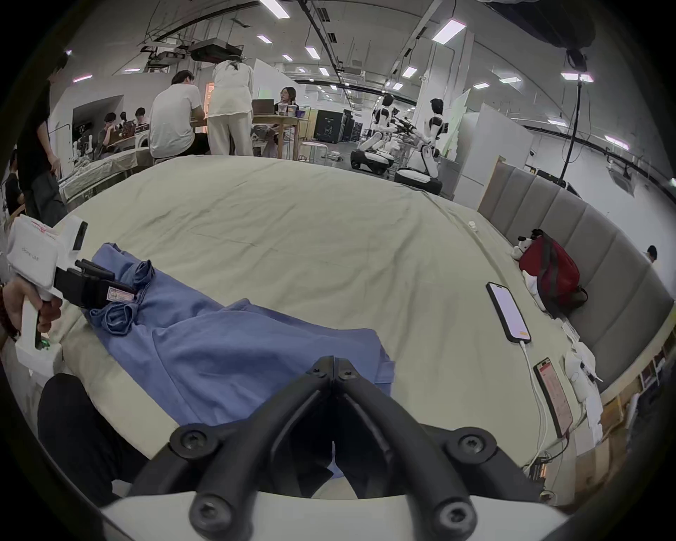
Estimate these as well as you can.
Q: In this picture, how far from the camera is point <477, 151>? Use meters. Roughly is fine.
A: 2.09 metres
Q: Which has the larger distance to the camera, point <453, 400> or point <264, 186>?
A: point <264, 186>
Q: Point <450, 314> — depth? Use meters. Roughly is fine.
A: 0.29 metres
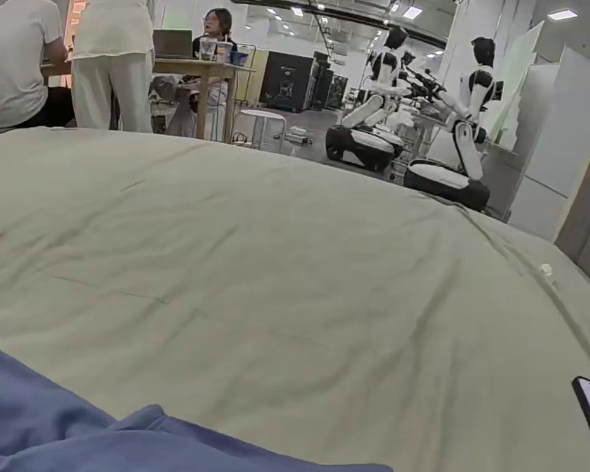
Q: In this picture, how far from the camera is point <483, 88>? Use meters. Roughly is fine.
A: 2.44 metres
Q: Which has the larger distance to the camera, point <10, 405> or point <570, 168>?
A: point <570, 168>
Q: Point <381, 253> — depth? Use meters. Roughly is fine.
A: 0.54 metres
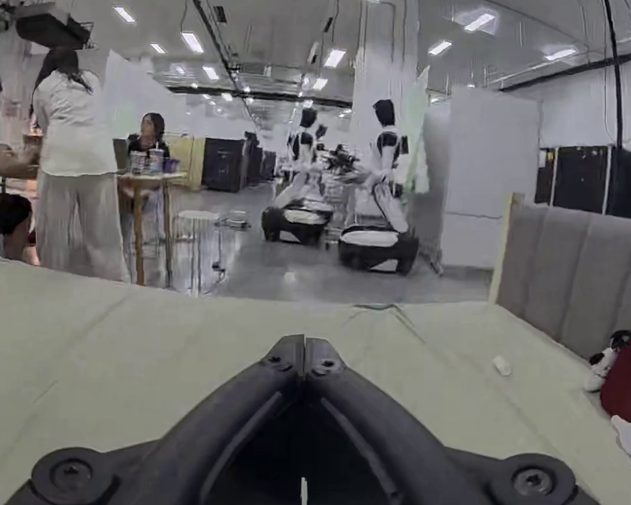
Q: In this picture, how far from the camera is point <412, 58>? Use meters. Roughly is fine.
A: 5.09 metres
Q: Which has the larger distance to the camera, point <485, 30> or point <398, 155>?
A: point <485, 30>
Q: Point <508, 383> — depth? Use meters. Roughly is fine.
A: 0.59 metres
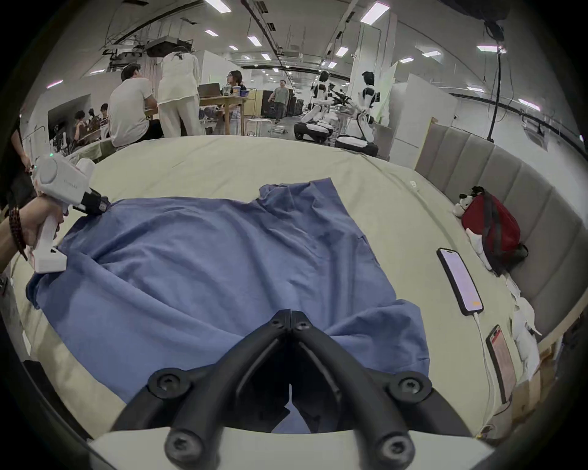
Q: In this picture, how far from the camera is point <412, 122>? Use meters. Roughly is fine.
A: 1.98 metres
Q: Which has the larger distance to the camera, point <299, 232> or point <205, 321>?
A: point <299, 232>
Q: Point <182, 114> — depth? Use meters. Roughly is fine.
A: 1.06 metres
